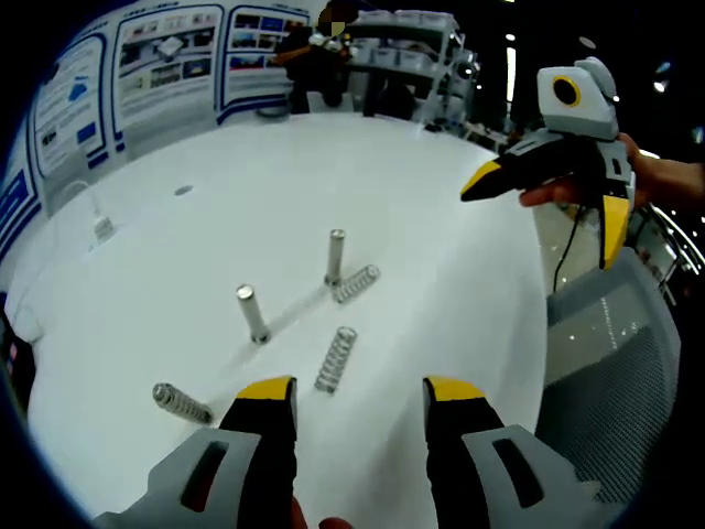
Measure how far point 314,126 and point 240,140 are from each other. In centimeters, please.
33.0 centimeters
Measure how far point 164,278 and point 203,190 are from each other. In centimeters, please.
21.3 centimeters
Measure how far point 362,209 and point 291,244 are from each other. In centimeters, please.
12.7 centimeters
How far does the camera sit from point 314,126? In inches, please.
31.1 inches
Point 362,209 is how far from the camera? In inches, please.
13.1 inches
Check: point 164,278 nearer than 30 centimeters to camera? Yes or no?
Yes
